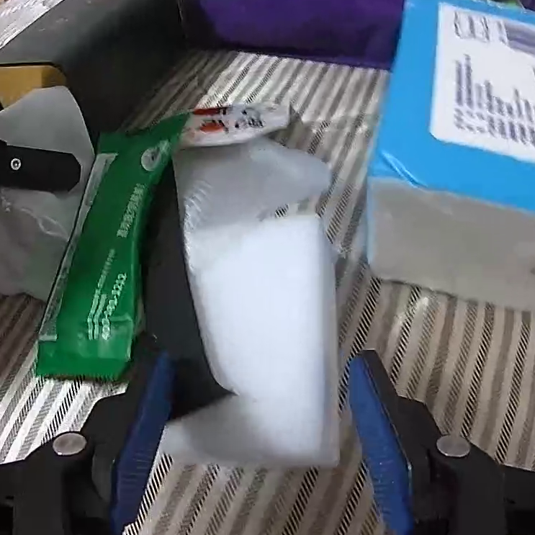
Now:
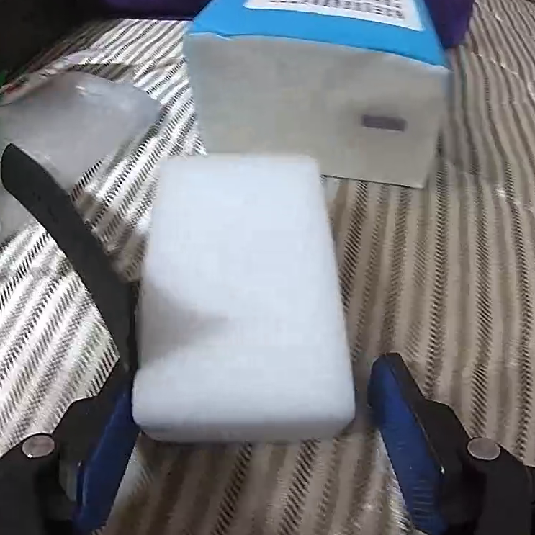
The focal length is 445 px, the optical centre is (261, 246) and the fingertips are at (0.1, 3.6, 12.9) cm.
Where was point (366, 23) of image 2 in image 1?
out of view
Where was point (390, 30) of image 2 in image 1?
out of view
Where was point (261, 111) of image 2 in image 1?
[442, 251]
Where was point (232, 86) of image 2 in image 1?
[419, 228]
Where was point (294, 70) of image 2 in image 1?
[484, 227]
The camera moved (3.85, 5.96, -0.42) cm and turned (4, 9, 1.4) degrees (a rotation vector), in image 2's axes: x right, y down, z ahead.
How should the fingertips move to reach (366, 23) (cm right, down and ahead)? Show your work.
In image 1: out of view, so can't triangulate
Estimated depth: about 13.5 cm
Right of the camera: about 3.6 cm
Down from the camera: about -7.6 cm
Offset = (right, down, depth) - fingertips = (3.6, -7.6, 13.5) - (0.1, 3.6, 12.9) = (3.5, -11.2, 0.6) cm
Between the fingers? no
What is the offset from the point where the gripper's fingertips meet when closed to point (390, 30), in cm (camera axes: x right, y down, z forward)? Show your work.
In image 1: out of view, so can't triangulate
Estimated depth: about 13.3 cm
Right of the camera: about 4.4 cm
Down from the camera: about -7.3 cm
Offset = (right, down, depth) - fingertips = (4.4, -7.3, 13.3) - (0.1, 3.6, 12.9) = (4.3, -10.9, 0.4) cm
Between the fingers? no
